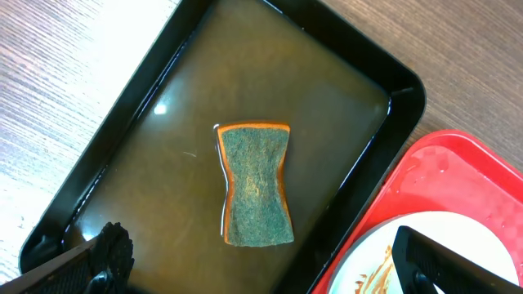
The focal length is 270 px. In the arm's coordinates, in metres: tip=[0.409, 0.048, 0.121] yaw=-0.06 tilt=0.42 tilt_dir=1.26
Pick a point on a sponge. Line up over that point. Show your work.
Sponge: at (255, 184)
Where the gripper would land: (245, 186)
Error right in the picture ≈ 0.007 m
Error up in the picture ≈ 0.002 m
Picture right, in the arm's axes = (cos(yaw), sin(yaw)) = (cos(-0.06), sin(-0.06)) = (0.998, -0.060)
Picture up, in the arm's axes = (-sin(yaw), cos(yaw)) = (0.060, 0.998)
Move = error right × picture right + error up × picture up = 0.007 × (0.998, -0.060) + 0.002 × (0.060, 0.998) = (0.007, 0.002) m
Target = tip + move = (0.409, 0.048) + (0.007, 0.002) = (0.416, 0.050) m
Length of the move = √(0.007² + 0.002²) = 0.007 m
Lined up already (within 0.02 m)? 0.007 < 0.02, so yes
